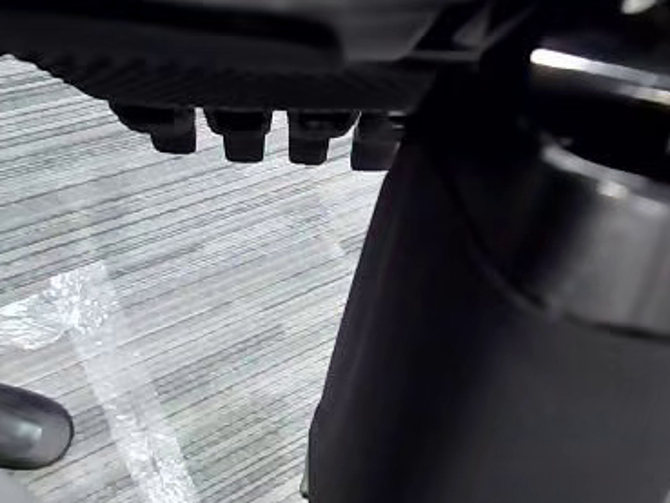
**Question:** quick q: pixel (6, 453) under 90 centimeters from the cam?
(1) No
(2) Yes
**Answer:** (2)

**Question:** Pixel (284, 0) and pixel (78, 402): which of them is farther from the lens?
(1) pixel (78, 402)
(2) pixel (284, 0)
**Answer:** (1)

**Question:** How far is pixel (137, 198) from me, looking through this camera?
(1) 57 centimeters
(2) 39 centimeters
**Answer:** (1)

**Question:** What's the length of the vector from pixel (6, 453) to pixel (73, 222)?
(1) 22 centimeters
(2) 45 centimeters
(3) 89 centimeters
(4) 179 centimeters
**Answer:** (1)

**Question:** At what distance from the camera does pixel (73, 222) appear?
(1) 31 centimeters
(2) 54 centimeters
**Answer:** (2)

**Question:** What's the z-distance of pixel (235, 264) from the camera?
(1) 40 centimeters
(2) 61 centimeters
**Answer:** (2)

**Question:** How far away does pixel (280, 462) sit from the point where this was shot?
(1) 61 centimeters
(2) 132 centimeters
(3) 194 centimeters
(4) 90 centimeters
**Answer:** (1)

